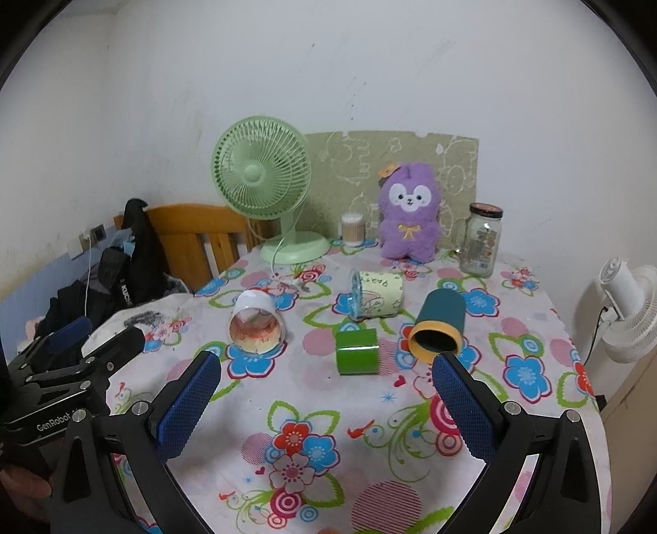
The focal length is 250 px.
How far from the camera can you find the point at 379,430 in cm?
21.7

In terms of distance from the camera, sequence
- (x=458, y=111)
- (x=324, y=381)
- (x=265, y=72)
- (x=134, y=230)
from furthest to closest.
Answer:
(x=134, y=230) → (x=265, y=72) → (x=458, y=111) → (x=324, y=381)

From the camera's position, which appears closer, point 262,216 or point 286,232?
point 262,216

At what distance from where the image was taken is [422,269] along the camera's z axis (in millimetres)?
500

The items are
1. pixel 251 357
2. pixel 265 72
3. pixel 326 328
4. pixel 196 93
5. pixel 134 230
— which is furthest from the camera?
pixel 134 230

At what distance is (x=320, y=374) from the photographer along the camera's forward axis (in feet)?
0.953

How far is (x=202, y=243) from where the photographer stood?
2.821ft

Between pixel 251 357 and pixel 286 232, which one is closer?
pixel 251 357

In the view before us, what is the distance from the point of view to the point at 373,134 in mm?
518

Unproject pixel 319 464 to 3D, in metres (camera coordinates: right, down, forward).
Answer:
(-0.007, 0.169, 0.189)

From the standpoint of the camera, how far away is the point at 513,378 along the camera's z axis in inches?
9.31

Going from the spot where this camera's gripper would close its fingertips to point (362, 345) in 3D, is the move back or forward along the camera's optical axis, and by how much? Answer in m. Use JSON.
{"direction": "forward", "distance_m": 0.135}

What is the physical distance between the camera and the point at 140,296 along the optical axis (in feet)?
2.579

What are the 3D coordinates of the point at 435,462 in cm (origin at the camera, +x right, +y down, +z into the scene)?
(10.2, 16.8, 17.5)

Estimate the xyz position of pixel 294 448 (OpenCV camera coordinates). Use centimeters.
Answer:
(-3.1, 16.2, 20.6)

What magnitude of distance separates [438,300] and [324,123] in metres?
0.497

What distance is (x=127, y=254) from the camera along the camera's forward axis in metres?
0.728

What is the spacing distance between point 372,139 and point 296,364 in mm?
515

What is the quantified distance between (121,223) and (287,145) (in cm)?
111.3

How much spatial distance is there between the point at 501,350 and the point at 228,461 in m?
0.361

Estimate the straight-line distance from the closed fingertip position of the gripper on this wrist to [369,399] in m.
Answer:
0.160

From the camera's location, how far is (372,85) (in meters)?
0.453

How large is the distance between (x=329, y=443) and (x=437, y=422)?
0.112 meters

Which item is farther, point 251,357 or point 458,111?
point 458,111

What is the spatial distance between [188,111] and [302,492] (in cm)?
97.3

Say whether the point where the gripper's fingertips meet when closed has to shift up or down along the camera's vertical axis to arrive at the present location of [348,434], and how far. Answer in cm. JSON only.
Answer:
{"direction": "down", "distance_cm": 11.4}

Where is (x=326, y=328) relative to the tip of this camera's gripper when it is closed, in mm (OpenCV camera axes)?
(-1, 31, 235)
